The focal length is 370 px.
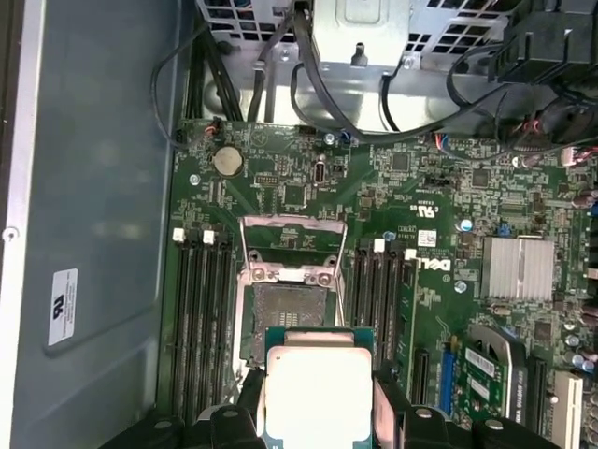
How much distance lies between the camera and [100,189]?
0.581 feet

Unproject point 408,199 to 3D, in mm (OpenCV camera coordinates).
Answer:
(80, -21, 266)

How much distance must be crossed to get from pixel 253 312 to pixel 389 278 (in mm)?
99

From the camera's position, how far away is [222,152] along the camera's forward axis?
0.26 meters

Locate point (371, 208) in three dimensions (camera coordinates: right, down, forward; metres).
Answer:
(0.053, -0.015, 0.266)

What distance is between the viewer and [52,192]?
142 mm

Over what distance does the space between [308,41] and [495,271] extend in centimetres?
19.1

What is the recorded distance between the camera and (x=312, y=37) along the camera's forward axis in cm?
18.8

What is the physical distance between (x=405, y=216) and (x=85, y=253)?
0.658 ft

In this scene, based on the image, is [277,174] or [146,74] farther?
[277,174]

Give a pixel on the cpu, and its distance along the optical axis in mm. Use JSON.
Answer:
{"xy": [319, 393], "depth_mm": 148}

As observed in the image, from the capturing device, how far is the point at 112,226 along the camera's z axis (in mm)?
192

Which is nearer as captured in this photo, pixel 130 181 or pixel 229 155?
pixel 130 181

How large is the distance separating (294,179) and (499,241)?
148mm

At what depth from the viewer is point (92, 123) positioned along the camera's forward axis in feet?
0.54

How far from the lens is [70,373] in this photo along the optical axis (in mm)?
163

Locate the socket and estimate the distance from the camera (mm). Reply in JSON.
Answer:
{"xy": [290, 310], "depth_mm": 262}

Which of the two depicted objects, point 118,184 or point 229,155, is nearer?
point 118,184

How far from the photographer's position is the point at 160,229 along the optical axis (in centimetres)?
25.7
